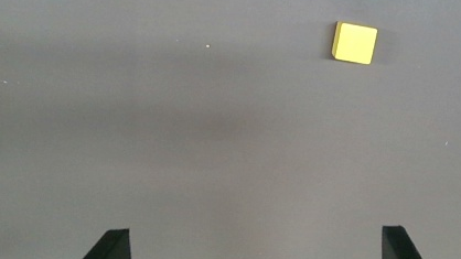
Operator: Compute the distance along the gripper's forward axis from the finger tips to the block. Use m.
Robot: 0.428 m
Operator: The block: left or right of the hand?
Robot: right
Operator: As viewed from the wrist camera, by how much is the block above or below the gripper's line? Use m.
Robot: 0.059 m up
